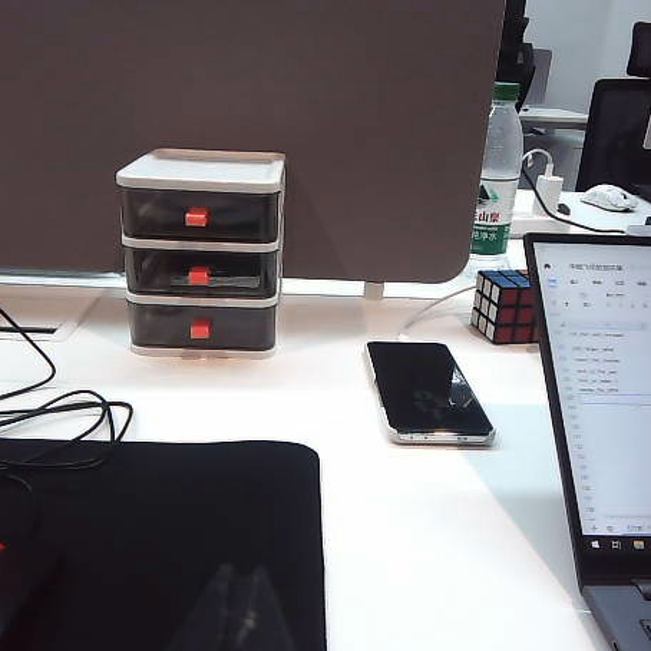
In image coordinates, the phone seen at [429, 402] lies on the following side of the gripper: right.
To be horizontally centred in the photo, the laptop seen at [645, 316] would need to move left.
